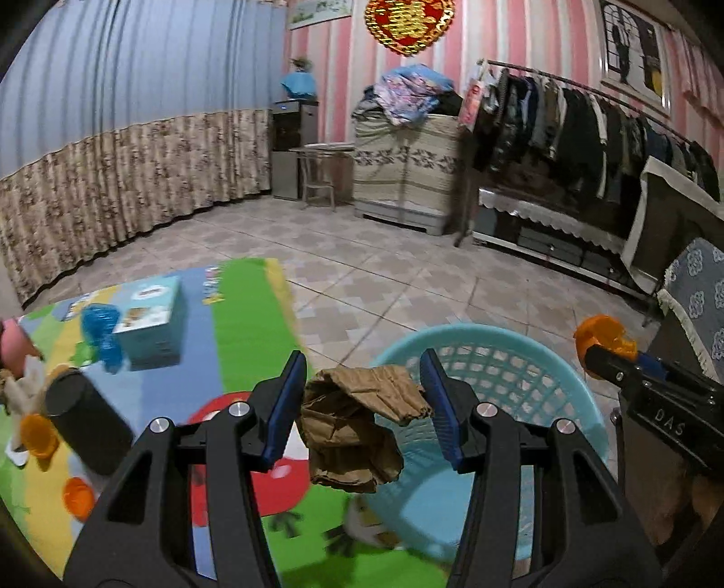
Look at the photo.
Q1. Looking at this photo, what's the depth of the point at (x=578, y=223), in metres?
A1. approx. 1.408 metres

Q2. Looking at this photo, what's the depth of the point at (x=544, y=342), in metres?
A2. approx. 1.003 metres

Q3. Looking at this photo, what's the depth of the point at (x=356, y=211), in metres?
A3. approx. 2.204 metres

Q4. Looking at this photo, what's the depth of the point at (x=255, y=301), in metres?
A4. approx. 0.350 metres

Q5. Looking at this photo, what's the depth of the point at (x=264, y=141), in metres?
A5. approx. 2.515 metres

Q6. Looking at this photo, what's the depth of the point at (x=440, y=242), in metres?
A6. approx. 1.859 metres

